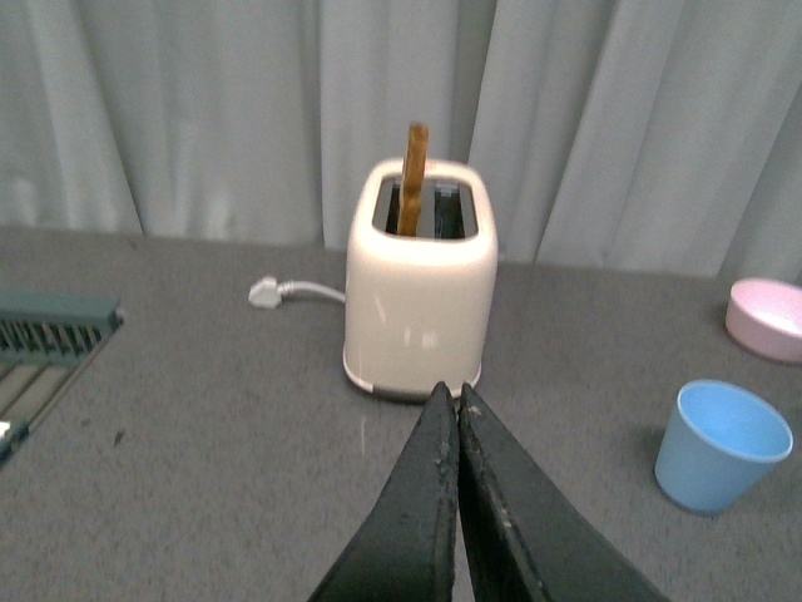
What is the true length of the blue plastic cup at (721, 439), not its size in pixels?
10.2 centimetres

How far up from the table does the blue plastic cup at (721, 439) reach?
8.5 centimetres

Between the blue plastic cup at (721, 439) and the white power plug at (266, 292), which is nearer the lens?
the blue plastic cup

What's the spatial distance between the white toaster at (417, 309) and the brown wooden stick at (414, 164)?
11.4 centimetres

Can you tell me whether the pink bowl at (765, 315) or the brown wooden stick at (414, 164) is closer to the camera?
the brown wooden stick

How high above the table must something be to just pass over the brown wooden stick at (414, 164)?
23.7 centimetres

